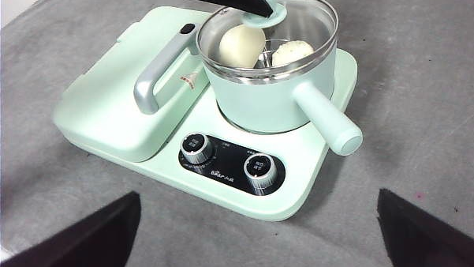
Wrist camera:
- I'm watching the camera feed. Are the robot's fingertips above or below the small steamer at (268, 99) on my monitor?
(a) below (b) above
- (a)
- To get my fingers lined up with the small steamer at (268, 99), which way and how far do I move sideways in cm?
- right by 1.0 cm
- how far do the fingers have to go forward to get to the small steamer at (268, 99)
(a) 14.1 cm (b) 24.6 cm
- (b)
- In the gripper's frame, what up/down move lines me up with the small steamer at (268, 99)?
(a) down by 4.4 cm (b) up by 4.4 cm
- (a)
